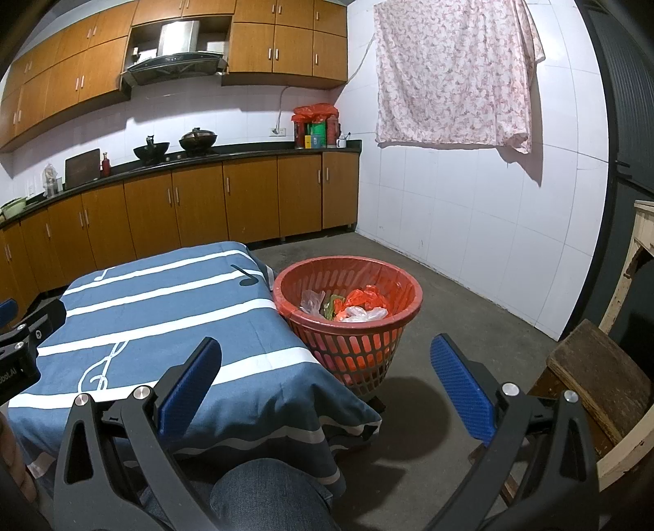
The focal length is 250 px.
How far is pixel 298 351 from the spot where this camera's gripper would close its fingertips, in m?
0.200

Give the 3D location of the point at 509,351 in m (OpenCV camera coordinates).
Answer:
(0.832, 0.395, 0.883)

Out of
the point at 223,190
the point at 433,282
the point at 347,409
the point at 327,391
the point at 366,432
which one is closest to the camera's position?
the point at 327,391

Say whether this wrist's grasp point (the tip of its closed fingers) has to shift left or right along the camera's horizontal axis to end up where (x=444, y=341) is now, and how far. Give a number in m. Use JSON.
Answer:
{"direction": "right", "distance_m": 0.050}

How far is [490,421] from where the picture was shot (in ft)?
0.175

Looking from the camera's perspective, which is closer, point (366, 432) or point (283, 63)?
point (366, 432)

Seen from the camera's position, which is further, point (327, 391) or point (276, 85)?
point (276, 85)

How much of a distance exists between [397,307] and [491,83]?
1.316m

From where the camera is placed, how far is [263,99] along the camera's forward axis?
6.400ft

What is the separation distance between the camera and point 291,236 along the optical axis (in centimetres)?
218.1

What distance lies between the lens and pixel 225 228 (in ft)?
5.785

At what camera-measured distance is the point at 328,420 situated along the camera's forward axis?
1.082ft

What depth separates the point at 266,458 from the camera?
24.1 centimetres

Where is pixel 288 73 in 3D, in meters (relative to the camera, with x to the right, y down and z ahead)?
(-0.327, -1.611, 1.644)

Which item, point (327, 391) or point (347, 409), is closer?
point (327, 391)

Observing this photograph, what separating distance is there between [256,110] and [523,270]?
2.441 m

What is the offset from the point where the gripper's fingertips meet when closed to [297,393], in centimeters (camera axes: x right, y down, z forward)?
(-3.5, 11.1, 13.2)

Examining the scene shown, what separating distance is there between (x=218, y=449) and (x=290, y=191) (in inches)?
73.70

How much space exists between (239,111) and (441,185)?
6.058 ft

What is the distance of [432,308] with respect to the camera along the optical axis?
1233 mm

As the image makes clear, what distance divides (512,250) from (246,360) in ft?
4.464

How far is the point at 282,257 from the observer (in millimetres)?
1827

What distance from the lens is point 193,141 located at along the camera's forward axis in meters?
1.521

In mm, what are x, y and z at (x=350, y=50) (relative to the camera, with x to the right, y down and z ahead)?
(215, -2036, 1723)

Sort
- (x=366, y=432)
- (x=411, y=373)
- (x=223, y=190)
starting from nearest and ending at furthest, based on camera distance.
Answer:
(x=366, y=432), (x=411, y=373), (x=223, y=190)

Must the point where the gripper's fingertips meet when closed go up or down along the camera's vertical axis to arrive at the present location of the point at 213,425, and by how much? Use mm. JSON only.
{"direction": "down", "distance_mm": 138}

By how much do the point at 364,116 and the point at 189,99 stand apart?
157.1 cm
